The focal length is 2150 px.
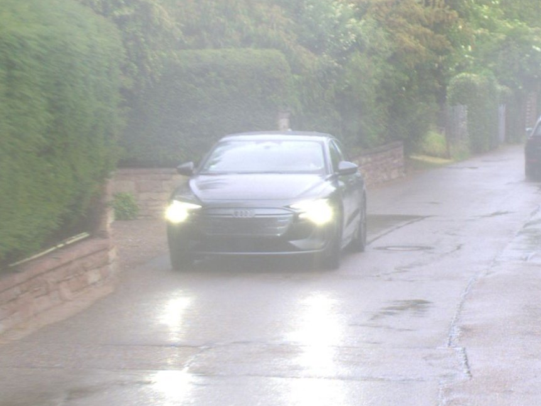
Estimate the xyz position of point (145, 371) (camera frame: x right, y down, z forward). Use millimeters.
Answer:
(-836, 1117, 14417)

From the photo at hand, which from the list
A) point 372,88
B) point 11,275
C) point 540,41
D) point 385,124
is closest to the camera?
point 11,275

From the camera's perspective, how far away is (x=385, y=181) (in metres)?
41.6

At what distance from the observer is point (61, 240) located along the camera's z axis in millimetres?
17374

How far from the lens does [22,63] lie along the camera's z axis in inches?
612

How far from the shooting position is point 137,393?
12.9 metres

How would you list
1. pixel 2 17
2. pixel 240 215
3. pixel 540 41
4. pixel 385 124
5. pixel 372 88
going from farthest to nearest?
1. pixel 540 41
2. pixel 385 124
3. pixel 372 88
4. pixel 240 215
5. pixel 2 17

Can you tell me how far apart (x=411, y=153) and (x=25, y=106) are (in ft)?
99.4

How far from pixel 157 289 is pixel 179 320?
104 inches

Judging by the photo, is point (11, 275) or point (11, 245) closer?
point (11, 245)

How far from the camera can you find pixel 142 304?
753 inches

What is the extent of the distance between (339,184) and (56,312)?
6.23 meters

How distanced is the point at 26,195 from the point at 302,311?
3750 mm

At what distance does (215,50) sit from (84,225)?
541 inches

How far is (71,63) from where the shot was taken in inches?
660

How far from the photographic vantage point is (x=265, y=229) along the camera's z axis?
23.3 meters

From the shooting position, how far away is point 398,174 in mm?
43566

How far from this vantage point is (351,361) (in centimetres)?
1500

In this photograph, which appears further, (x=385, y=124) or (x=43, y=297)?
(x=385, y=124)

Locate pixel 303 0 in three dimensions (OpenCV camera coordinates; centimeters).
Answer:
(55, -340, 3641)

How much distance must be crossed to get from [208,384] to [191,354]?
1.76 m

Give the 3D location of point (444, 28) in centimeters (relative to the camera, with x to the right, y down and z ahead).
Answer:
(361, -360, 4458)
